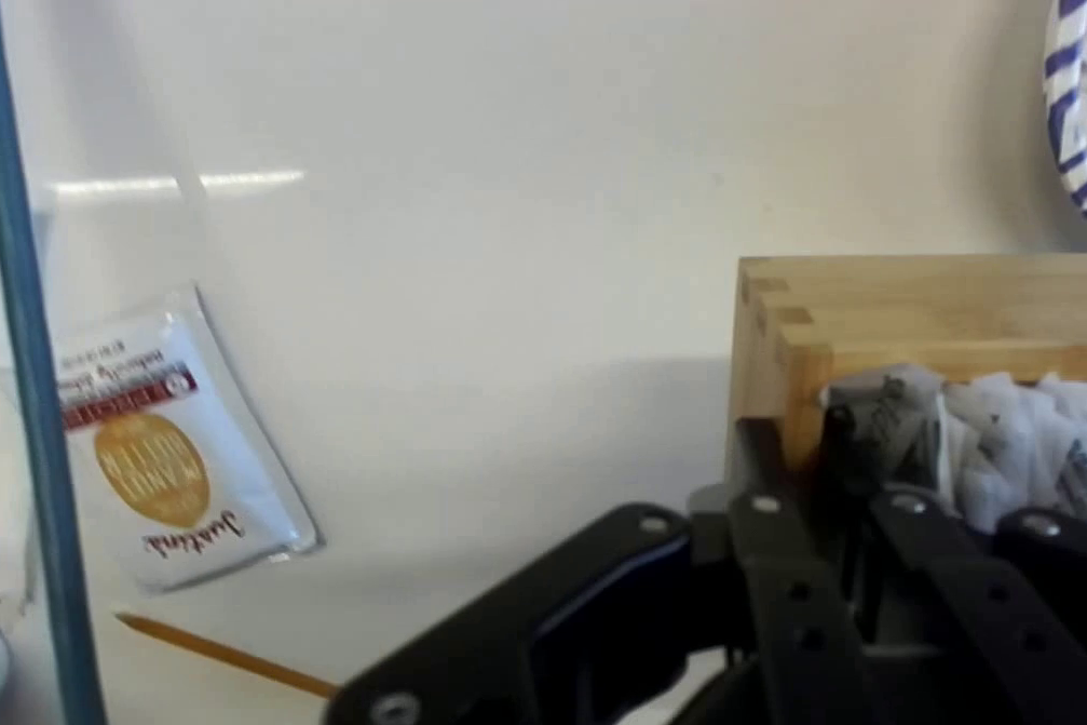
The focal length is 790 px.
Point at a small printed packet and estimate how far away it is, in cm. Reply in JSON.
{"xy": [165, 434], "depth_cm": 28.8}
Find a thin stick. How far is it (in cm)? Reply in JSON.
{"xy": [234, 658], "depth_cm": 33.3}
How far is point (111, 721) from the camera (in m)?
0.340
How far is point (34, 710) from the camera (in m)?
0.334
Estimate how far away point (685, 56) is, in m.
0.262
